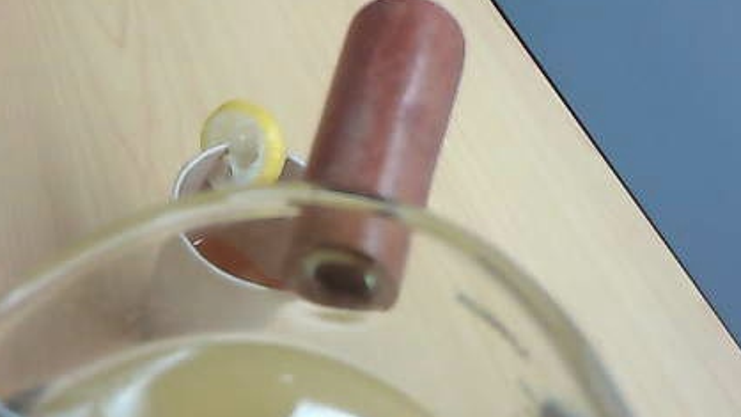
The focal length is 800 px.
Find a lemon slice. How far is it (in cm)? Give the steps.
Pixel: (241, 126)
Endpoints: (203, 146), (282, 138)
Apparent size = √((282 − 203)² + (146 − 138)²) = 79 px
Physical size ≈ 3.6 cm
Depth = focal length × physical size / apparent size = 800 × 3.6 / 79 = 36.5 cm
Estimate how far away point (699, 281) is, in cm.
175.2
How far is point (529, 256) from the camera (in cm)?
54.0
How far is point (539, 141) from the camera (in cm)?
64.8
